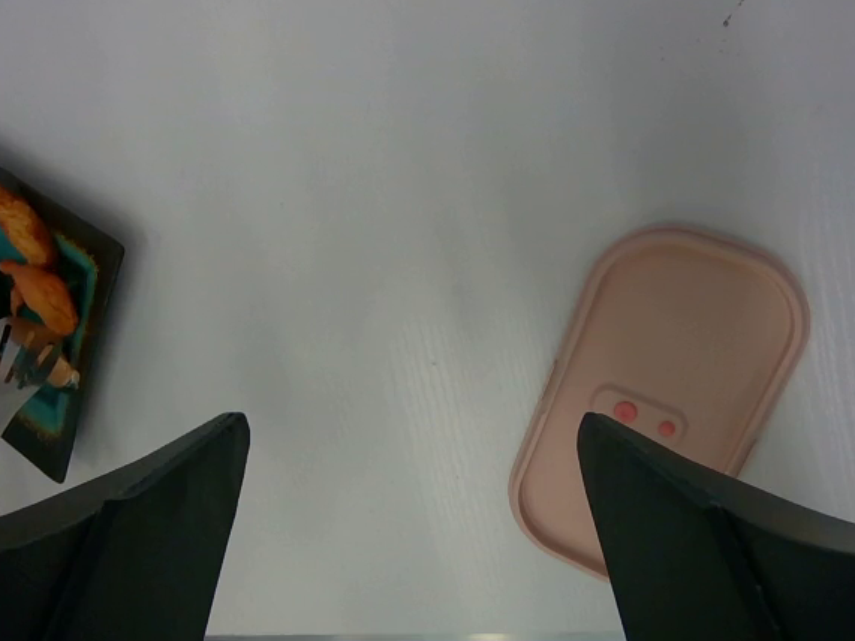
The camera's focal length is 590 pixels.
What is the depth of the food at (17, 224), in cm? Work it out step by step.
True size ≈ 2.6 cm
Edges: (6, 234), (34, 211)
Size in the image = √((34 - 6)² + (234 - 211)²) = 36 px
Depth = focal length · true size / size in the image = 590 · 2.6 / 36 = 42.6 cm
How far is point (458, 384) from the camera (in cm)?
33.6
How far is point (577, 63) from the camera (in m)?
0.284
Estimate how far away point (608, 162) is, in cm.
28.6
